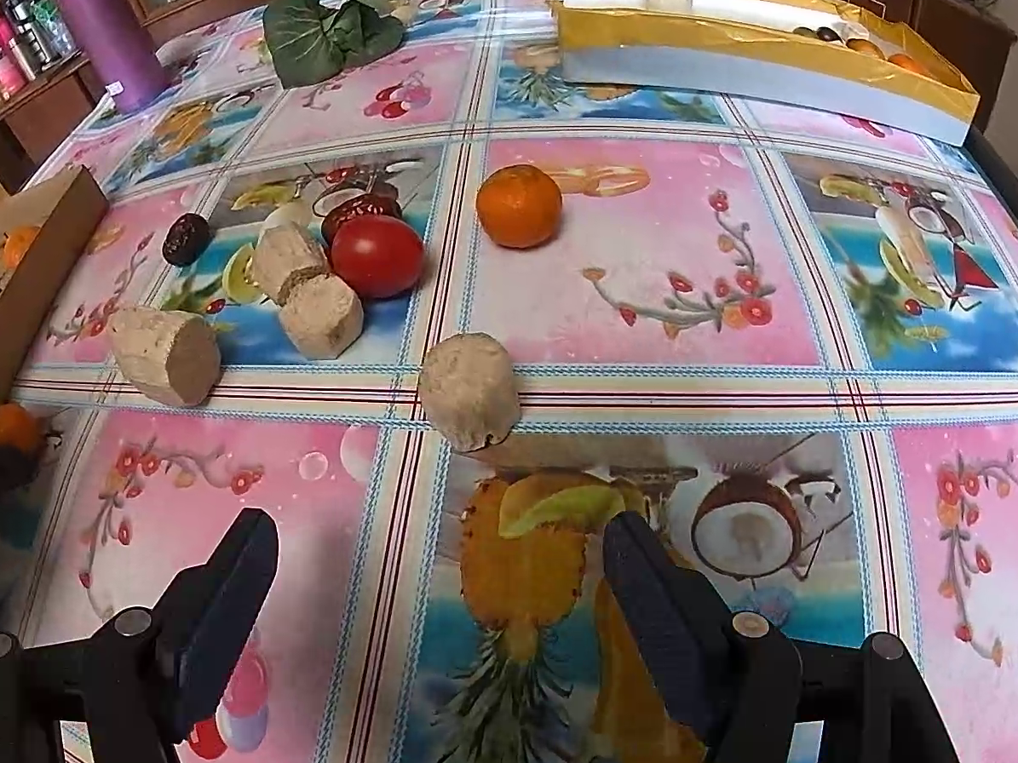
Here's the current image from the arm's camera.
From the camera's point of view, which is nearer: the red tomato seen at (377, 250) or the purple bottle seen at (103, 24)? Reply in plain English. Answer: In the depth comparison of the red tomato seen at (377, 250) and the purple bottle seen at (103, 24), the closer one is the red tomato.
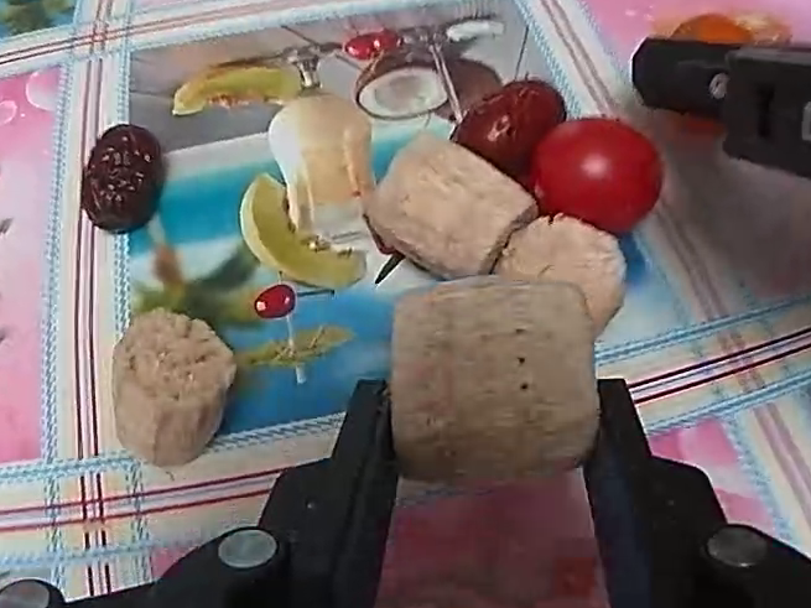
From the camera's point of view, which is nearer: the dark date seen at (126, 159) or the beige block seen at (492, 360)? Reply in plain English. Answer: In the depth comparison of the dark date seen at (126, 159) and the beige block seen at (492, 360), the closer one is the beige block.
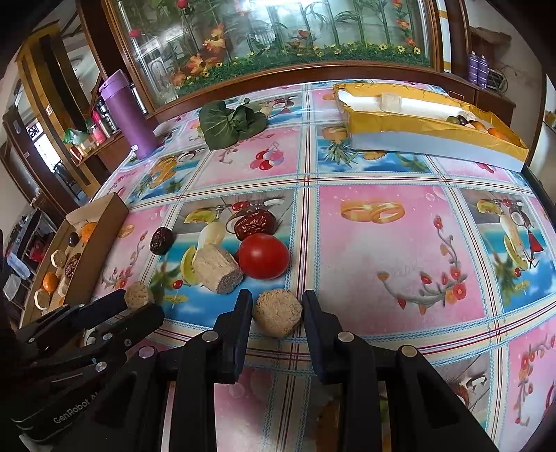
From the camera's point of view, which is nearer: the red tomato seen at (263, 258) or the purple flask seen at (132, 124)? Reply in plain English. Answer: In the depth comparison of the red tomato seen at (263, 258) and the purple flask seen at (132, 124), the closer one is the red tomato.
